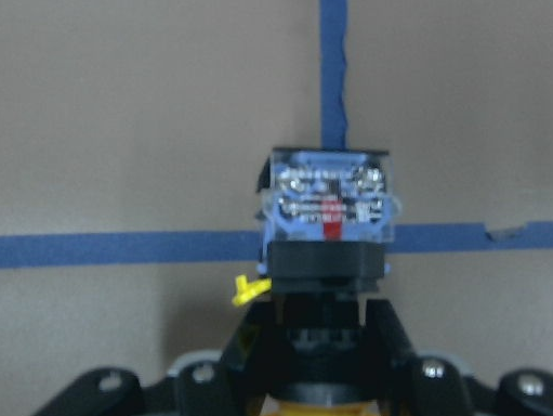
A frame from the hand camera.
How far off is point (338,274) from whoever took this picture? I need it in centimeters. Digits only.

13.0

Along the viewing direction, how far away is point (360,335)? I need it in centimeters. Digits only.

13.3

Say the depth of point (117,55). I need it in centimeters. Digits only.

15.9

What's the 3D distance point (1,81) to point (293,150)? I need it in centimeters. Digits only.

9.2

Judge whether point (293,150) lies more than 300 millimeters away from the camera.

no

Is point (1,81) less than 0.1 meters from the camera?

no

